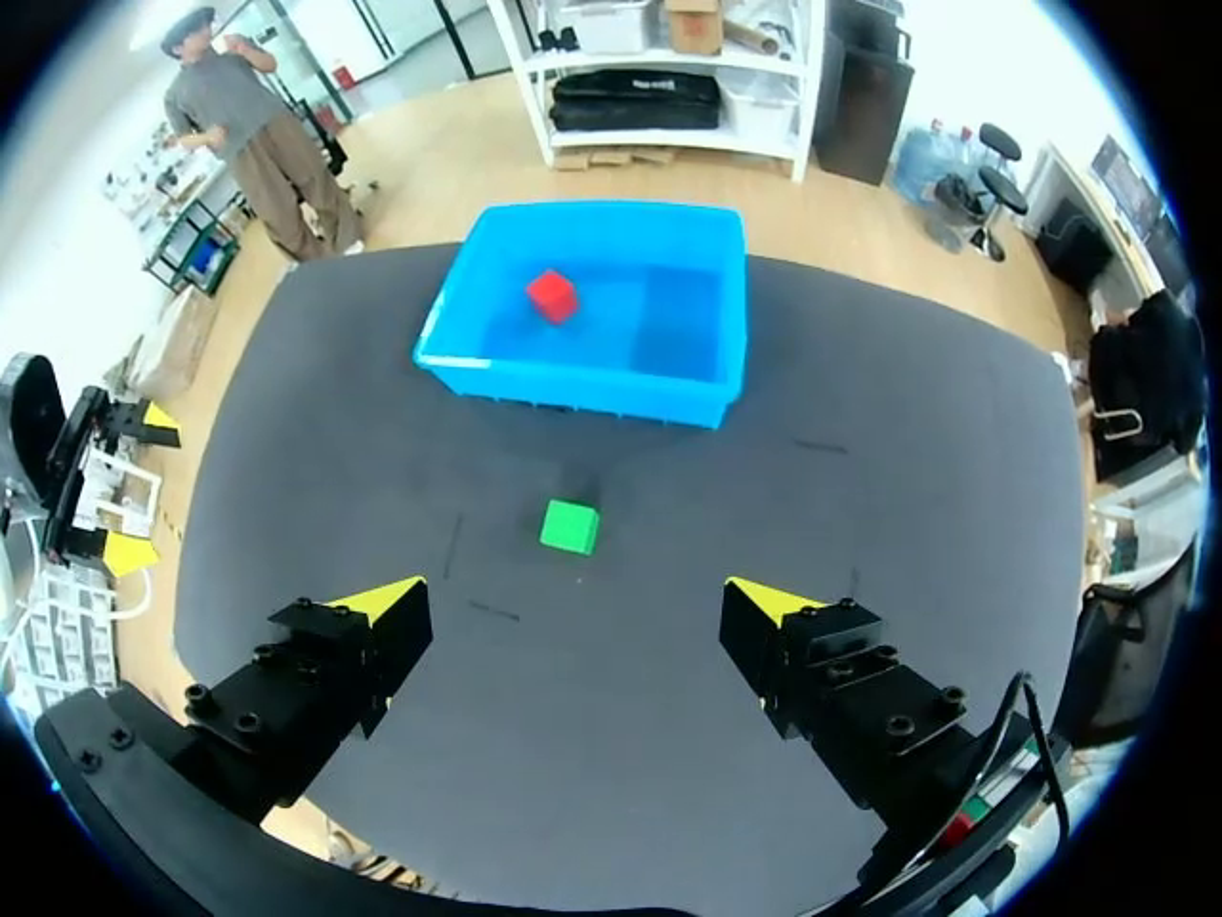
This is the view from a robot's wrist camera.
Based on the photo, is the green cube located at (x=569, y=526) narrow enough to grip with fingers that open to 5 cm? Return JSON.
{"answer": true}
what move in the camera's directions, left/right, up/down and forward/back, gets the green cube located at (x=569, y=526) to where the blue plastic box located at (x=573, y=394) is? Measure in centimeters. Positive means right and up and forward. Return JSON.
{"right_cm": 0.2, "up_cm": 8.8, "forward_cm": 2.2}
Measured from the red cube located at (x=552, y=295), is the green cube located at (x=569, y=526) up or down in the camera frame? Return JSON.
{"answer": "down"}
